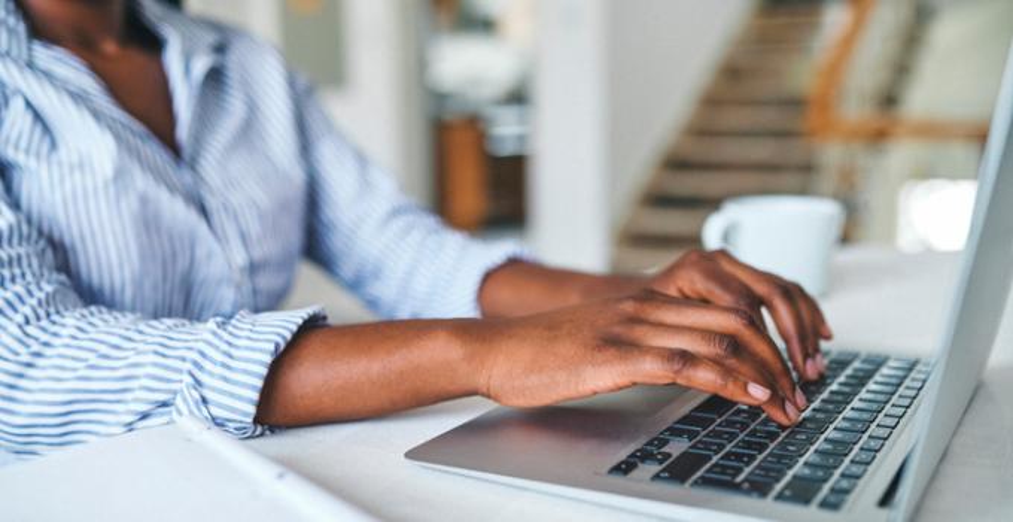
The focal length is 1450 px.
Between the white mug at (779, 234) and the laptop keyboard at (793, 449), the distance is 437 mm.
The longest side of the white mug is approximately 109 mm.
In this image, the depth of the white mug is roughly 1173 mm.
